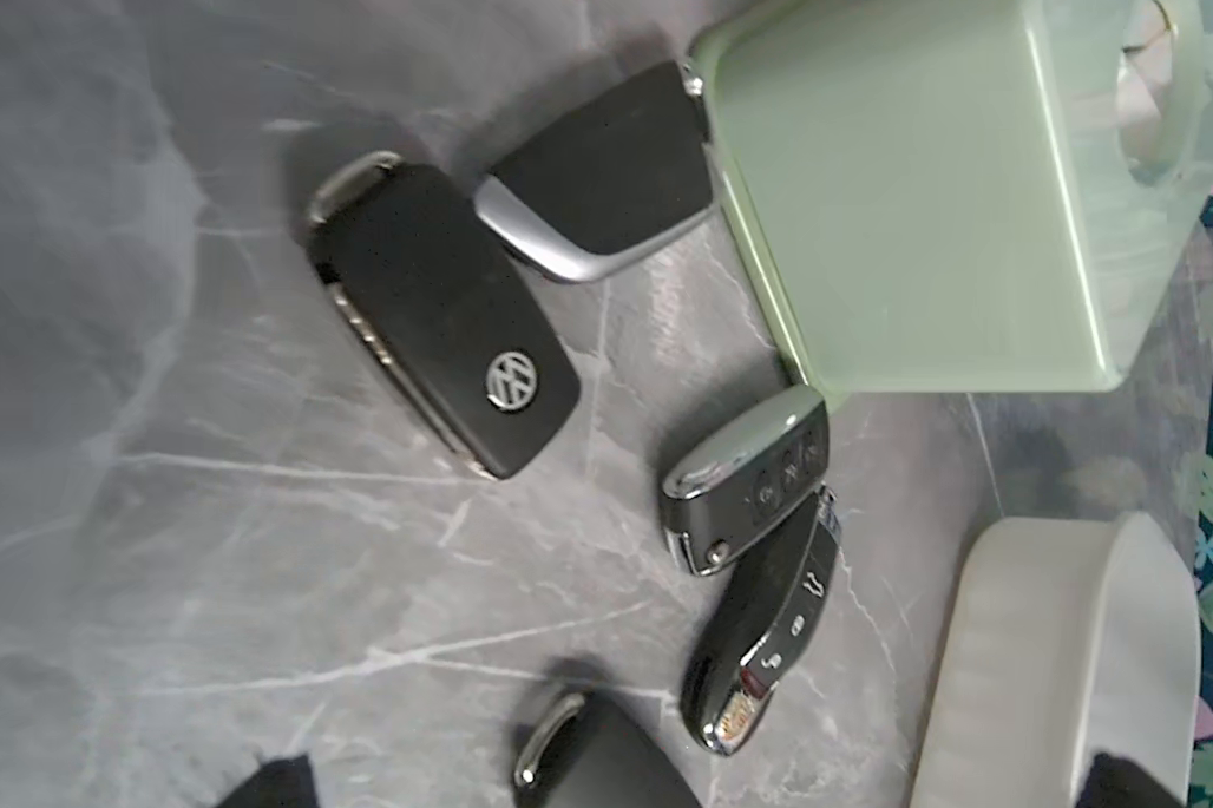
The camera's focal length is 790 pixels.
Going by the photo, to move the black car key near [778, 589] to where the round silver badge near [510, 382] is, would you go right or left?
left
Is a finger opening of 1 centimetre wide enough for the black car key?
no
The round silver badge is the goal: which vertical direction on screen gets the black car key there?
up
